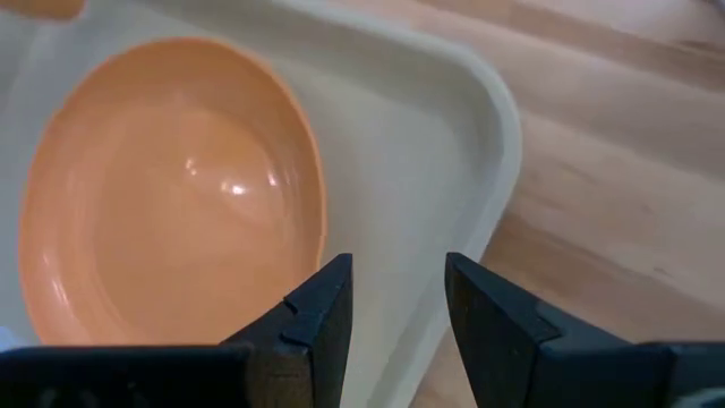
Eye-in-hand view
Operator: Please give distance of the spot at pixel 213,69 from the spot at pixel 528,20. Use cm.
Robot: 21.2cm.
Operator: Please give distance of the spot at pixel 45,388 from the spot at pixel 129,302. Use cm.
Robot: 29.4cm.
Operator: Please give distance of the spot at pixel 532,331 from the spot at pixel 649,17. Use cm.
Robot: 23.3cm.
Operator: Which of these two is further from the camera: the spot at pixel 45,388, the spot at pixel 528,20?
Robot: The spot at pixel 528,20.
Operator: Let me know the depth of the spot at pixel 17,197. Use cm.
Robot: 33.6cm.
Operator: How far away does the spot at pixel 213,69 sit from the point where this was shot? Use cm.
Robot: 25.9cm.
Operator: What's the z-distance of the spot at pixel 532,331 from the camera? Use cm.
Robot: 6.3cm.
